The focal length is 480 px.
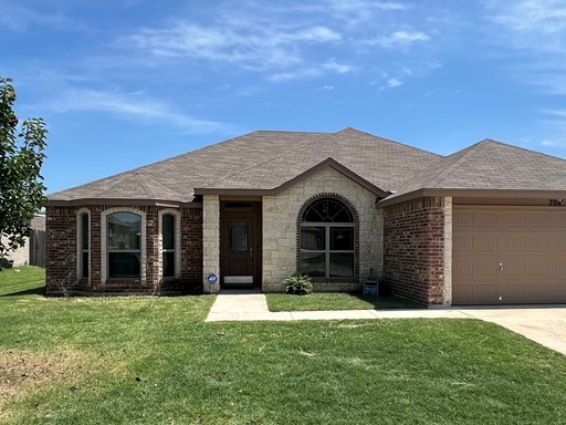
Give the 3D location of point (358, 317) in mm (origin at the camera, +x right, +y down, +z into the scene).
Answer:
(1634, 2271, 10023)

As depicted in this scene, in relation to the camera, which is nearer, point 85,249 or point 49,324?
point 49,324

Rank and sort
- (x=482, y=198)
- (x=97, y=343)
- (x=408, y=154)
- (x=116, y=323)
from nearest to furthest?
(x=97, y=343) → (x=116, y=323) → (x=482, y=198) → (x=408, y=154)

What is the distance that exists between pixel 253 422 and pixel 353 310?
659 centimetres

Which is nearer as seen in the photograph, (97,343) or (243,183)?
(97,343)

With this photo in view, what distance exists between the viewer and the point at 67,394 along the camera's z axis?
5.59 m

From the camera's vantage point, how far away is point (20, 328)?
30.9 ft

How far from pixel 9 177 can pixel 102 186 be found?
9541 millimetres

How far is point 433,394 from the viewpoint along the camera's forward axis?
17.7 feet

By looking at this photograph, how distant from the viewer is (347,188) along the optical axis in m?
14.7

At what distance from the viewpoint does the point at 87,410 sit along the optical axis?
509 centimetres

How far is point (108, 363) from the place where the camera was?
680 centimetres

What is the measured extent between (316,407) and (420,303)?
741cm

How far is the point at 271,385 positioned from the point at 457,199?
8.08m

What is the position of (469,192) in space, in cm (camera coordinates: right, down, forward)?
(449, -44, 1142)

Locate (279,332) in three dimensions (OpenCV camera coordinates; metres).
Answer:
(-0.06, 2.21, 8.55)

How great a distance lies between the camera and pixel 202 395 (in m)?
5.44

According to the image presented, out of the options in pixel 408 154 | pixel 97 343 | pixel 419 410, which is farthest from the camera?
pixel 408 154

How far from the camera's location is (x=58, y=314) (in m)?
10.7

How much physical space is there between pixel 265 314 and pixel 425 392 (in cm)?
535

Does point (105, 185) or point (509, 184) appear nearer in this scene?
point (509, 184)

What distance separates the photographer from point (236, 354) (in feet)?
23.3

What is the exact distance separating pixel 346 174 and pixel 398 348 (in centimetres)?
788
